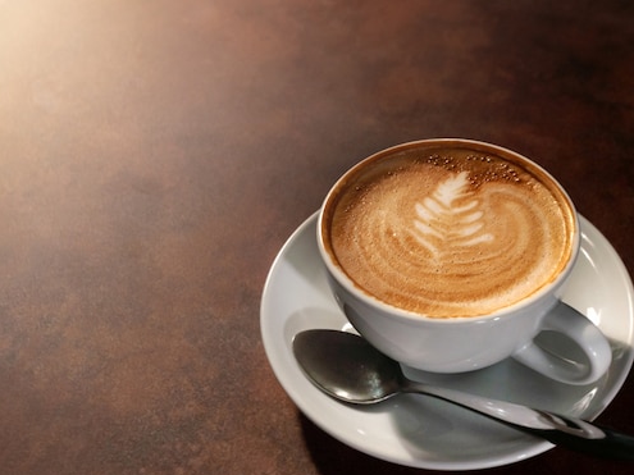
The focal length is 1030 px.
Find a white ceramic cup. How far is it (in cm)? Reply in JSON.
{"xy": [475, 329], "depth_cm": 36.7}
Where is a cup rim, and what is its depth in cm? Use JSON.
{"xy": [446, 319], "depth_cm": 36.3}
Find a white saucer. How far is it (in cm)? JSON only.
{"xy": [432, 416], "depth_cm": 39.2}
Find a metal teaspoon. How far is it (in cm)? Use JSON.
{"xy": [386, 379], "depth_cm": 40.1}
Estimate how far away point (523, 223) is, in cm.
40.7
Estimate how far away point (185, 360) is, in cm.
42.8
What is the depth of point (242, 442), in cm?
40.0
